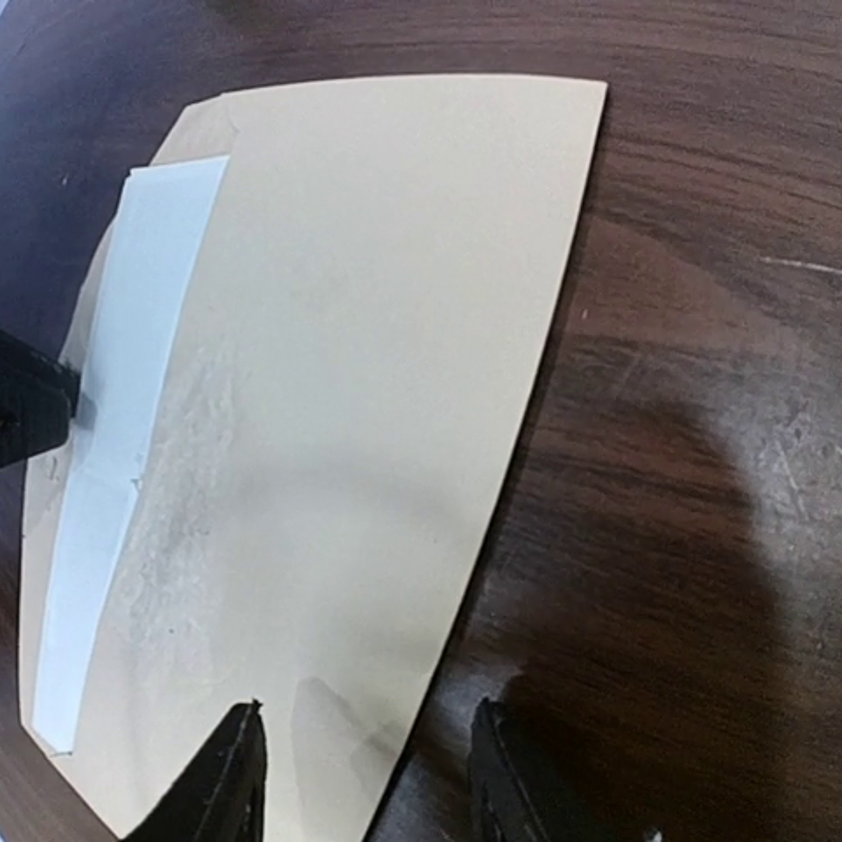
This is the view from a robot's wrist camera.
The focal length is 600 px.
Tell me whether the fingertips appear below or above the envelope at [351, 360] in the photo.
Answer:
The fingertips appear below the envelope at [351, 360] in the photo.
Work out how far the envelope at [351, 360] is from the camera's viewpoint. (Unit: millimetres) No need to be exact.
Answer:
Estimated at 120 millimeters.
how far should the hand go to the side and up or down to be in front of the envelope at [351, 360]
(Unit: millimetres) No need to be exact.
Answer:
Approximately 3 millimeters left and 49 millimeters up.
